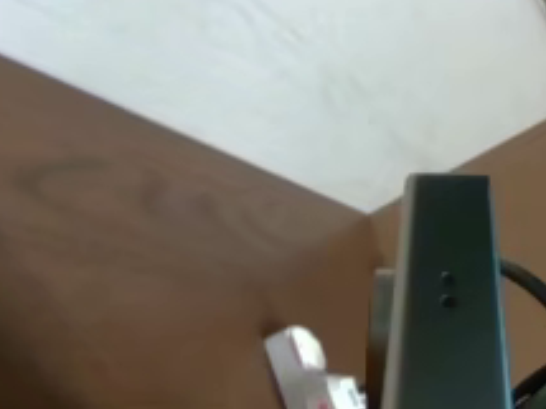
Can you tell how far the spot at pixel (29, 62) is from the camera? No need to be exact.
26in
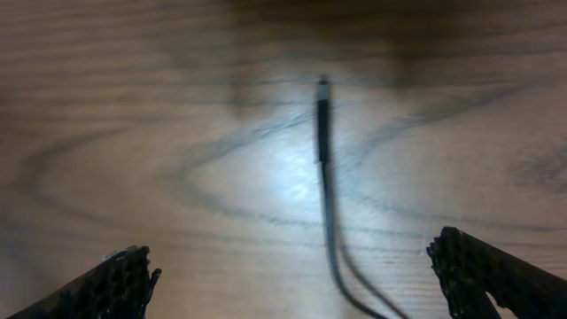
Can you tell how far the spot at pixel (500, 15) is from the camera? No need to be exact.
5in
